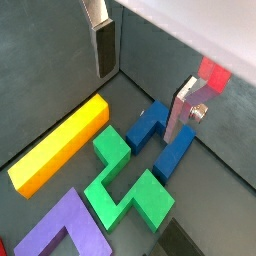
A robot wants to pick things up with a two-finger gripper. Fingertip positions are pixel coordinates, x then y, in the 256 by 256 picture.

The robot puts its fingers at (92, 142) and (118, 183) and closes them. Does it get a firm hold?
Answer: Yes

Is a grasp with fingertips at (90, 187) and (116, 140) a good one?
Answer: No

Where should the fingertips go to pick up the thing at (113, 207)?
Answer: [[93, 175], [121, 184]]

